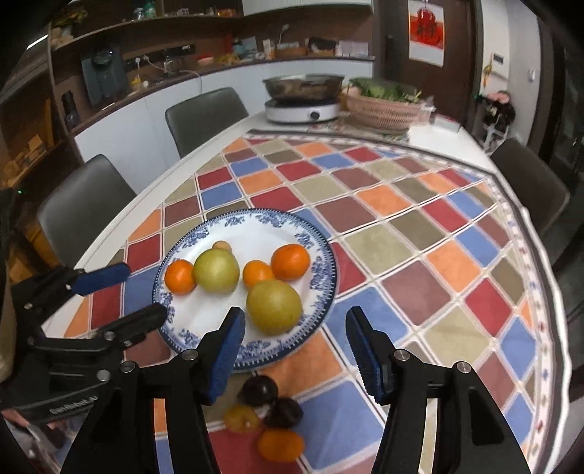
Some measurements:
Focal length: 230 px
Input: What's the range from the camera to the point at x=288, y=75?
(A) 138.6 centimetres
(B) 64.4 centimetres
Output: (A) 138.6 centimetres
Input: Give me the range from the camera to the small yellow fruit at x=242, y=418.
(A) 13.4 centimetres
(B) 7.9 centimetres
Output: (A) 13.4 centimetres
Input: How far from the camera would you say the point at x=392, y=383 is?
(A) 12.8 centimetres
(B) 6.5 centimetres
Output: (B) 6.5 centimetres
Input: Under 100 centimetres from the camera, the point at x=444, y=138?
(A) Yes
(B) No
Output: (A) Yes
Input: Which is at less depth: the point at x=200, y=394 or the point at x=273, y=268?
(A) the point at x=273, y=268
(B) the point at x=200, y=394
Output: (B) the point at x=200, y=394
